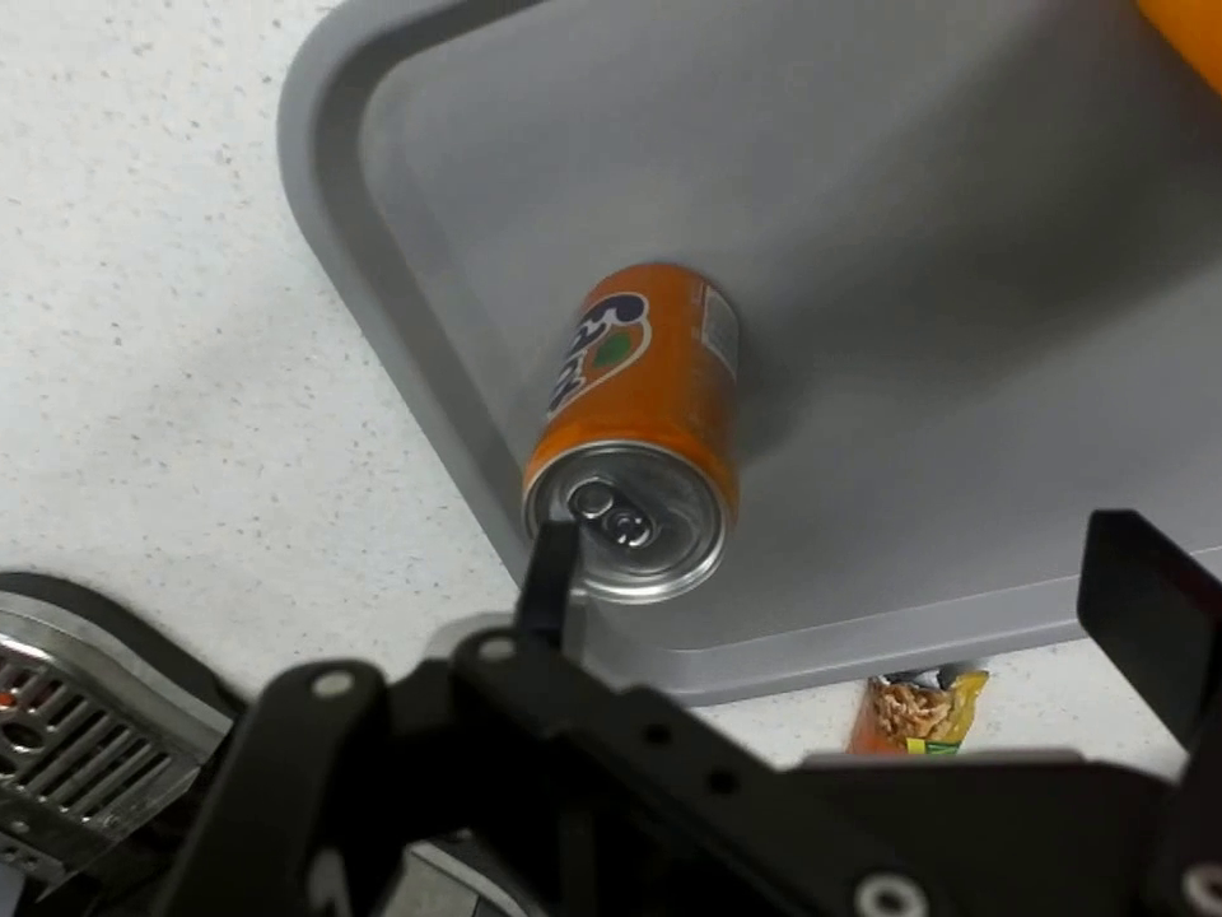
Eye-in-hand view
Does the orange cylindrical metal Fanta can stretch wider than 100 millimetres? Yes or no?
No.
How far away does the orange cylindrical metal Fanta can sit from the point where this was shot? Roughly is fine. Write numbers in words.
Two hundred twenty-eight millimetres.
